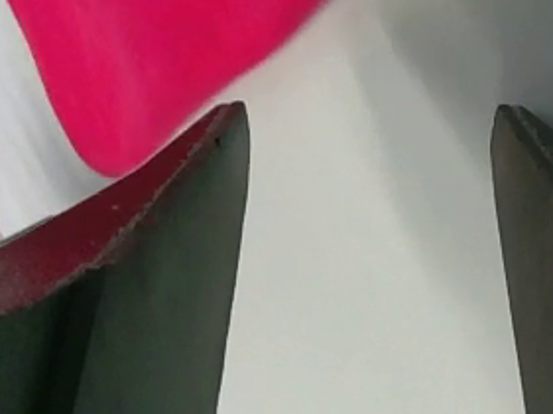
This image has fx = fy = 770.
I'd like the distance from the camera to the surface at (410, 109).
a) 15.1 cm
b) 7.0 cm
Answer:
a) 15.1 cm
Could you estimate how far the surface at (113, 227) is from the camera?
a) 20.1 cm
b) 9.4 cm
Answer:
b) 9.4 cm
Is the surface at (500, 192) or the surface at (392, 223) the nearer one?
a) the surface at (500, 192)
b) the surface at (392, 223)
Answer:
a) the surface at (500, 192)
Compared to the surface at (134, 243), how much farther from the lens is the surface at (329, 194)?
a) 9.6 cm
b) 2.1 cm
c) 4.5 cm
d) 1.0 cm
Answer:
a) 9.6 cm
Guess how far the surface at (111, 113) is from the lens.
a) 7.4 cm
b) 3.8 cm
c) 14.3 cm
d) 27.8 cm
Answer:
d) 27.8 cm
